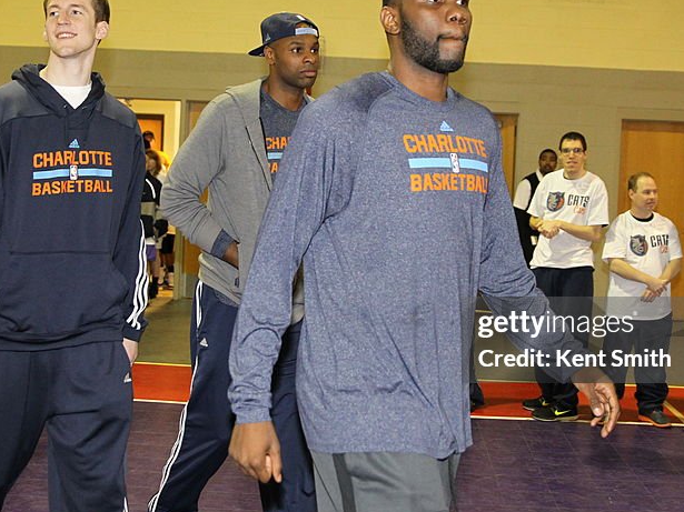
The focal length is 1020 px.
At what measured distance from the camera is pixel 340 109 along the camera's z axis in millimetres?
2625

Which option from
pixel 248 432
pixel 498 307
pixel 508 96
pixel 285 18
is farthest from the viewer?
pixel 508 96

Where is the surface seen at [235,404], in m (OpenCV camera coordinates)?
(-0.26, 0.36, 2.50)

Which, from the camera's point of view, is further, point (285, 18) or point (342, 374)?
point (285, 18)

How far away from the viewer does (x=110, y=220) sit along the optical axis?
10.8ft

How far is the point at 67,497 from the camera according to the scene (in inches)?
127

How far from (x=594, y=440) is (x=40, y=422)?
476 centimetres

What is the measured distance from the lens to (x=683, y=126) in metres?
13.4

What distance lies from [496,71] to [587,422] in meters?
6.66

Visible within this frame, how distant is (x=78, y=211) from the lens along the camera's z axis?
324cm

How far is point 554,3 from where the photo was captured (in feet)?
43.0

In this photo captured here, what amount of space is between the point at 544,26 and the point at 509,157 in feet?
5.74

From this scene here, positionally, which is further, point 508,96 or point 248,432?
point 508,96

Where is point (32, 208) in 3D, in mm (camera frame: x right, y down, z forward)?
(-959, -149, 3184)

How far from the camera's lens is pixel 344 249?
103 inches

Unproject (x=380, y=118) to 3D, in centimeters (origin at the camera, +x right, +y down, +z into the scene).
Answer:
(10, -36, 265)

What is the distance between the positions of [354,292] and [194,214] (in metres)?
1.62

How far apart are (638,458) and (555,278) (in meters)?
1.73

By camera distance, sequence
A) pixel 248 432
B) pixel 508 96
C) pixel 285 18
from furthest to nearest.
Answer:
pixel 508 96 → pixel 285 18 → pixel 248 432

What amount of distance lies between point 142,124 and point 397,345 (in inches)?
688

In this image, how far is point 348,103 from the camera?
2.64 metres

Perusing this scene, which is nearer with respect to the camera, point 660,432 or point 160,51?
point 660,432

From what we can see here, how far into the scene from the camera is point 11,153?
10.5 ft
